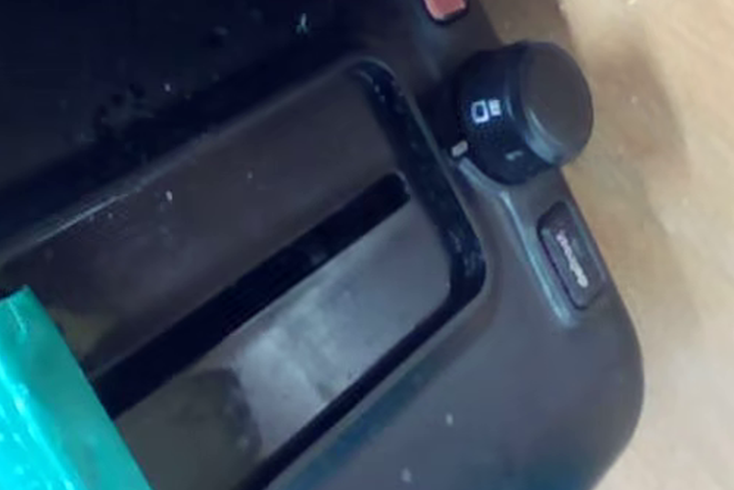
Stitching this image onto the left end of a panorama, would the black dial sit nearer the stitch line than the far edge?
yes

If a horizontal line sweeps up the photo from its bottom edge, which would it touch first, the dark button @ x=571, y=253 or the black dial?
the dark button

If the photo were rotated 180 degrees, which side would the black dial end up on, left or right?
left

From the middle of the image, which direction, left or right, should a sideways sweep go so that it meets the dark button @ x=571, y=253 on its way to the border?
right

